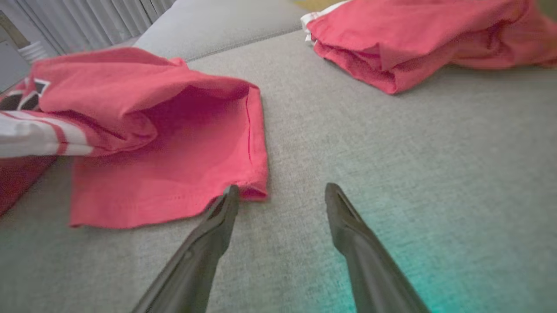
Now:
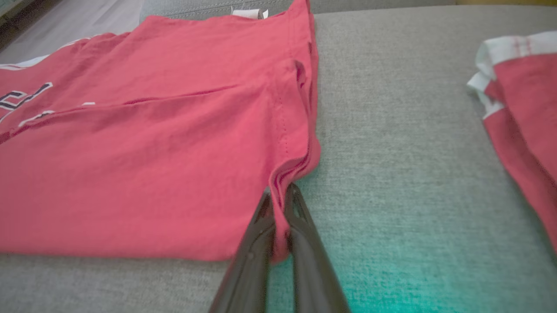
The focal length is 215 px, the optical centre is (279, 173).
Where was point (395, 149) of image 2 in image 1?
[275, 67]
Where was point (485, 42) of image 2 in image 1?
[301, 19]
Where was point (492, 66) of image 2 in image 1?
[306, 26]
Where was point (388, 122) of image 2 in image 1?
[272, 62]
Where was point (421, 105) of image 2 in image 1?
[287, 54]
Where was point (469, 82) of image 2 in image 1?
[306, 40]
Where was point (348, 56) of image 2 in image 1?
[251, 51]
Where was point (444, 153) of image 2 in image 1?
[297, 62]
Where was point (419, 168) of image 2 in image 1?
[286, 69]
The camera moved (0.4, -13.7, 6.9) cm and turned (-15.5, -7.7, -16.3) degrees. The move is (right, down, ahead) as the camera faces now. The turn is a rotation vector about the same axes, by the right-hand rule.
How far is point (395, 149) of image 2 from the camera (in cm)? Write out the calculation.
Match in image 1: (275, 67)
Lens distortion: small
With the camera's turn undone = (275, 67) rotated by (15.5, 7.7, 16.3) degrees = (352, -12)
Disparity in y = -12 - 149 = -161 px
Pixels from centre = -12 - 173 = -185 px
Depth = (focal length * move down - pixels from centre * move ahead) / disparity = (215 * (-13.7) - (-185) * 6.9) / (-161) = (-2945.5 - (-1276.5)) / (-161) = -1669 / (-161) = 10.4 cm
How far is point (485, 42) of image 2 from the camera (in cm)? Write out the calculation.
Match in image 1: (301, 19)
Lens distortion: too large to triangulate
Depth: about 9.7 cm
